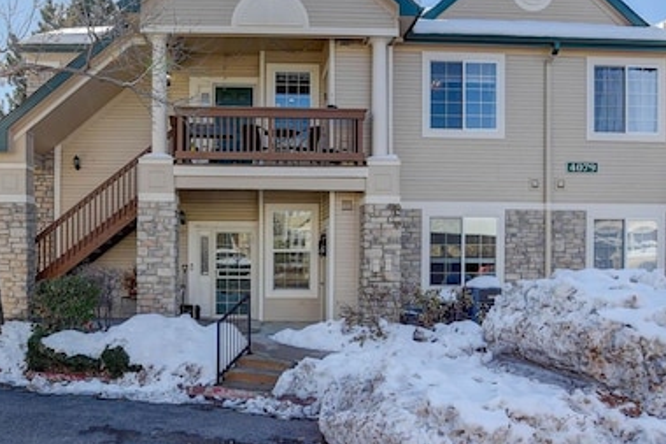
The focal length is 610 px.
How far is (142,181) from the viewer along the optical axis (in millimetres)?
12299

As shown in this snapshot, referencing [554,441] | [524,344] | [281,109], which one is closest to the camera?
[554,441]

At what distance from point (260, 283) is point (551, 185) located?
720 centimetres

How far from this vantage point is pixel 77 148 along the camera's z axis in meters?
14.4

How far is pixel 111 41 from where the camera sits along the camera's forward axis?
12272 millimetres

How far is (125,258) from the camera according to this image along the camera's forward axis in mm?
14535

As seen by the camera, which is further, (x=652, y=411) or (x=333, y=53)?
(x=333, y=53)

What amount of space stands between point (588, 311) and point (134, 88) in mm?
8938

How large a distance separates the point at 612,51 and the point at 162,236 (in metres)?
11.3

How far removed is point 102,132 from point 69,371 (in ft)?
21.9

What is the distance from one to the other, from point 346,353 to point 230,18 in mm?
7206

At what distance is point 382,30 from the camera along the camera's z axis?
12916 mm

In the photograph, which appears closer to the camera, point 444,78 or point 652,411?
point 652,411

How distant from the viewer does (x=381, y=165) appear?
512 inches

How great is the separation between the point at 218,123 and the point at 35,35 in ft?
22.1

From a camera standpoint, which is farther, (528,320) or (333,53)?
(333,53)

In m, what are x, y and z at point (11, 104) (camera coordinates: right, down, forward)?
(-15.34, -5.60, 27.59)

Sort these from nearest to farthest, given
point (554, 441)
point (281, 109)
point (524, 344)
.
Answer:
point (554, 441)
point (524, 344)
point (281, 109)

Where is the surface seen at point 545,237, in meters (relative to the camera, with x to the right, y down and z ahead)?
(4.93, 0.34, 14.90)

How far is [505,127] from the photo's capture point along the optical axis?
48.1 feet

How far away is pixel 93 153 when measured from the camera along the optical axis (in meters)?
14.5

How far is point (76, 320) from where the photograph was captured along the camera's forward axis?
10.7 metres

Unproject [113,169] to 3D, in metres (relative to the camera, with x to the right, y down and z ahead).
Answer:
(-5.40, -1.29, 14.51)
